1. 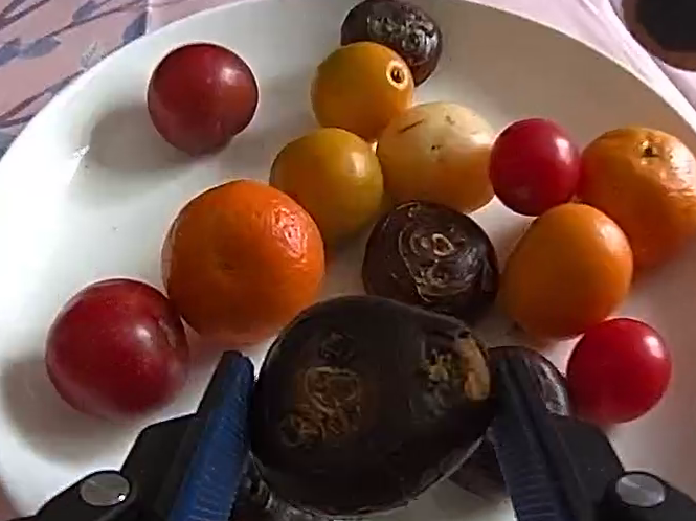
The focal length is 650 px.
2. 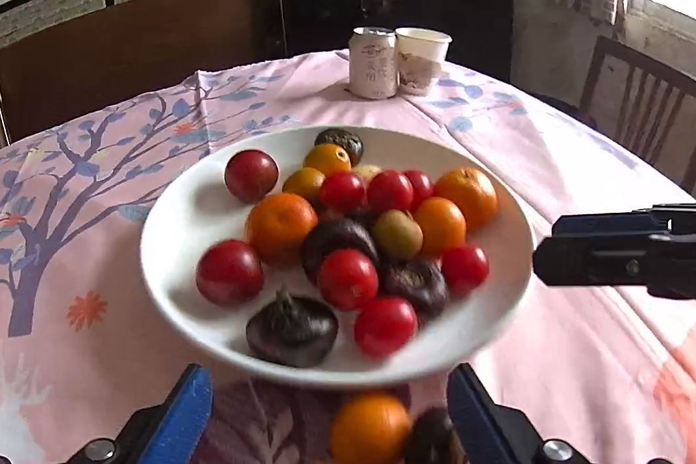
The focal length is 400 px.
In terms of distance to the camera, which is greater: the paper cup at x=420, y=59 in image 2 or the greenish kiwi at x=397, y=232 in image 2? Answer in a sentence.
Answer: Between the paper cup at x=420, y=59 in image 2 and the greenish kiwi at x=397, y=232 in image 2, the more distant from the lens is the paper cup.
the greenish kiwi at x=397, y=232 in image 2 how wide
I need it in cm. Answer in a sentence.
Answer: From the image, the width of the greenish kiwi at x=397, y=232 in image 2 is estimated at 3.1 cm.
